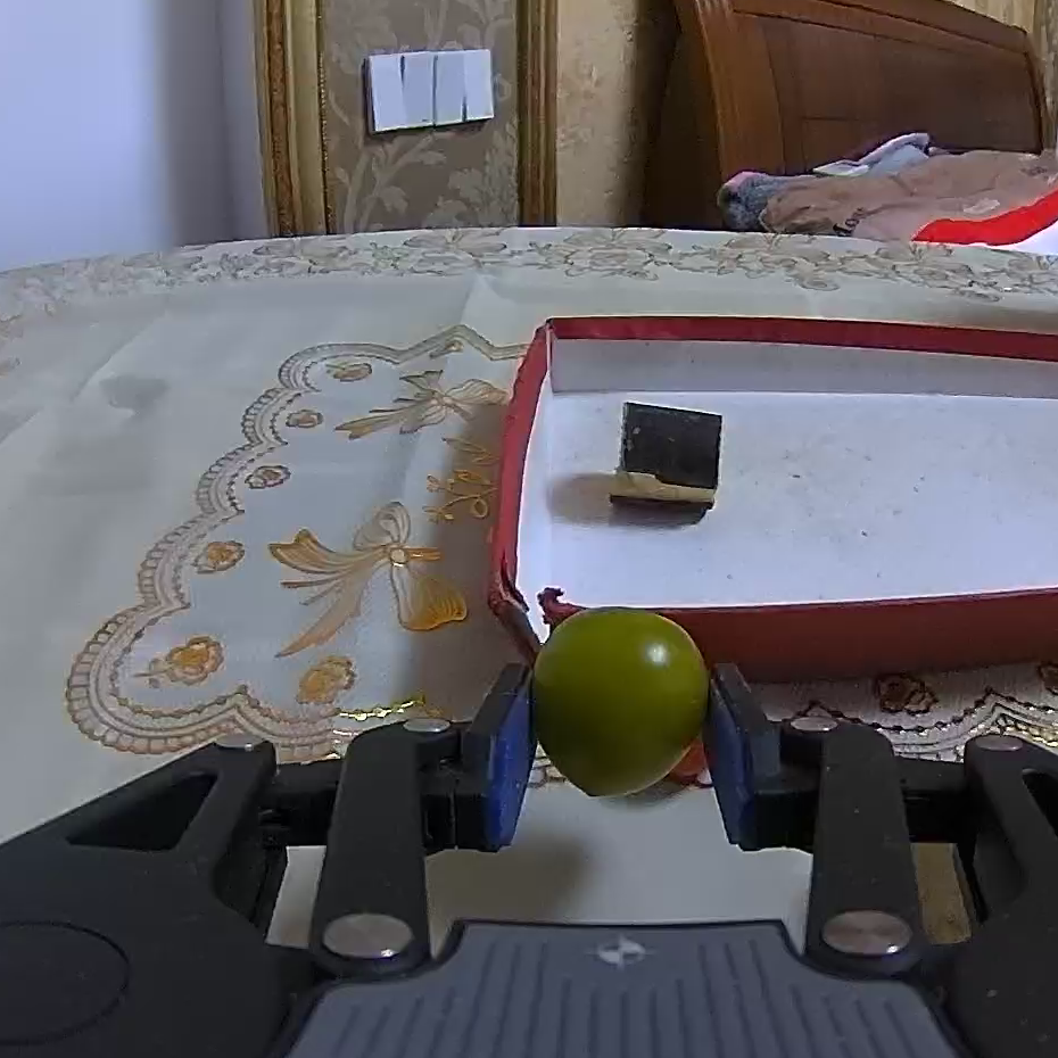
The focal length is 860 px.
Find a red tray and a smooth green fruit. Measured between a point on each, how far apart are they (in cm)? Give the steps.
Red tray: at (968, 627), depth ~ 21.5 cm
Smooth green fruit: at (620, 711), depth ~ 13.4 cm
Difference across the image ~ 9.5 cm
Depth difference = 21.5 - 13.4 = 8.1 cm
Distance = sqrt(difference across the image**2 + depth difference**2) = sqrt(9.5**2 + 8.1**2) = 12.5 cm
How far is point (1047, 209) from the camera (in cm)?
145.9
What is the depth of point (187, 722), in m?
0.204
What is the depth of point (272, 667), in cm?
22.6
